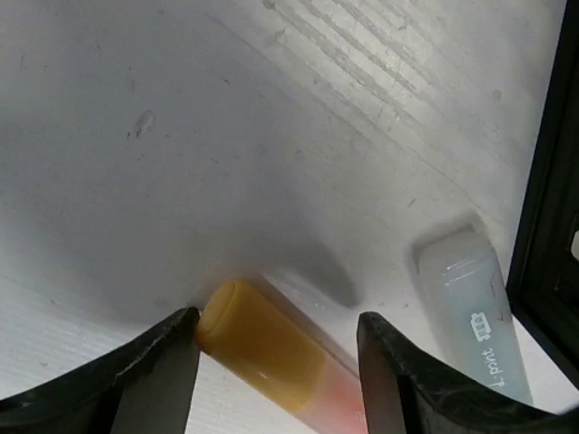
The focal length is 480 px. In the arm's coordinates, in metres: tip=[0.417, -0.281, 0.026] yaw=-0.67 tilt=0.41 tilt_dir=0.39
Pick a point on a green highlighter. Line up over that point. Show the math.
Green highlighter: at (478, 323)
Going straight down, the gripper lands at: (277, 320)
Offset right in the image ≈ 0.062 m
Offset up in the image ≈ -0.002 m
Image right, in the arm's axes = (cos(yaw), sin(yaw)) = (cos(-0.67), sin(-0.67)) = (0.784, -0.621)
Image up, in the arm's axes = (-sin(yaw), cos(yaw)) = (0.621, 0.784)
Move = offset right × image right + offset up × image up = 0.062 × (0.784, -0.621) + (-0.002) × (0.621, 0.784) = (0.047, -0.040) m
New position = tip + move = (0.417, -0.281) + (0.047, -0.040) = (0.464, -0.321) m
Distance to move = √(0.047² + (-0.040)²) = 0.062 m
Lined up already (within 0.02 m)? 0.062 ≥ 0.02, so no
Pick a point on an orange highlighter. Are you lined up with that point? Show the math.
Orange highlighter: at (280, 360)
Going straight down, the gripper lands at: (277, 320)
Offset right in the image ≈ -0.001 m
Offset up in the image ≈ -0.006 m
Image right, in the arm's axes = (cos(yaw), sin(yaw)) = (cos(-0.67), sin(-0.67)) = (0.784, -0.621)
Image up, in the arm's axes = (-sin(yaw), cos(yaw)) = (0.621, 0.784)
Move = offset right × image right + offset up × image up = -0.001 × (0.784, -0.621) + (-0.006) × (0.621, 0.784) = (-0.005, -0.004) m
New position = tip + move = (0.417, -0.281) + (-0.005, -0.004) = (0.412, -0.285) m
Distance to move = √((-0.005)² + (-0.004)²) = 0.006 m
Lined up (within 0.02 m)? 0.006 < 0.02, so yes
